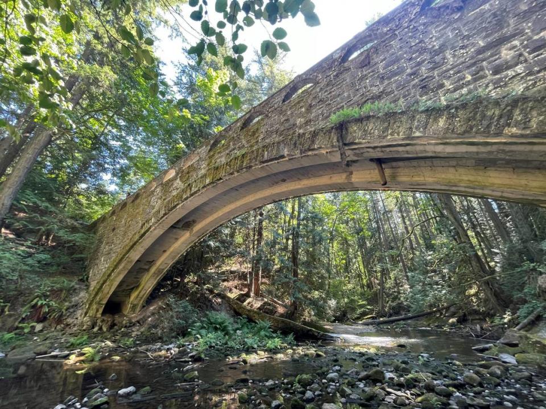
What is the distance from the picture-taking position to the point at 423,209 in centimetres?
972

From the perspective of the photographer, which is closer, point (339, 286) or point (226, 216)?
point (226, 216)

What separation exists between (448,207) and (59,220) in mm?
12345

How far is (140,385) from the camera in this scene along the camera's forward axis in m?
3.41

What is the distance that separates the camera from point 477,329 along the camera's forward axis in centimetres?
737

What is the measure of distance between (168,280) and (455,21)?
917 centimetres

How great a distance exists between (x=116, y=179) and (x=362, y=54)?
11450mm

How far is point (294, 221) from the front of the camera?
12328mm

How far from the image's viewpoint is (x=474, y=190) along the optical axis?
273 centimetres

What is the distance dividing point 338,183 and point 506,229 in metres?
10.8

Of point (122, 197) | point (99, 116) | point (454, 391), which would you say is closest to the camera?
point (454, 391)

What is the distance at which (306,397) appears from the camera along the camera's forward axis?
3.03 meters

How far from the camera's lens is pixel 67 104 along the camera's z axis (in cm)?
316

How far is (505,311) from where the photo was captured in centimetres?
759

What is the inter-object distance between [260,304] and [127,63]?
26.6ft

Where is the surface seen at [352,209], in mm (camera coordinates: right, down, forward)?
(5178, 350, 16750)

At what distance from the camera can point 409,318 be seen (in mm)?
11641

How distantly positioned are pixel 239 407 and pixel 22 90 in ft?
11.8

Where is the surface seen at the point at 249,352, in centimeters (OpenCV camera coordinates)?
(-51, 320, 558)

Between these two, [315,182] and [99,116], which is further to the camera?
[99,116]

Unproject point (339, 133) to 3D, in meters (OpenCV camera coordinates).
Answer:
(0.80, -0.85, 3.09)

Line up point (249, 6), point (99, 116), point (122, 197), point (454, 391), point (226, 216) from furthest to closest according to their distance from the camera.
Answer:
point (122, 197), point (99, 116), point (226, 216), point (454, 391), point (249, 6)

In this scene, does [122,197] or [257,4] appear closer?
[257,4]
